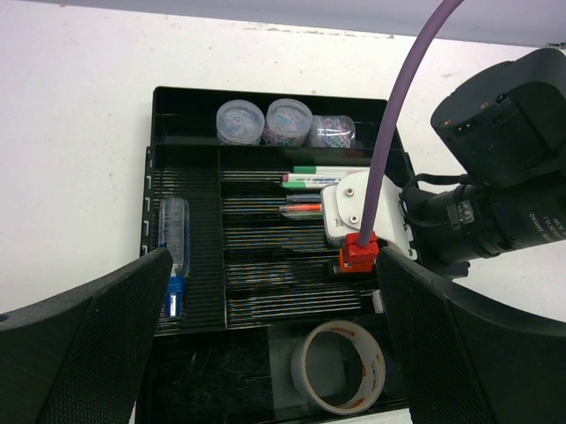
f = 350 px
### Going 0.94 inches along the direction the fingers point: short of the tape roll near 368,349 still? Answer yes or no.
Yes

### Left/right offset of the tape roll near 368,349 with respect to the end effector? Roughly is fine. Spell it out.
Four inches to the right

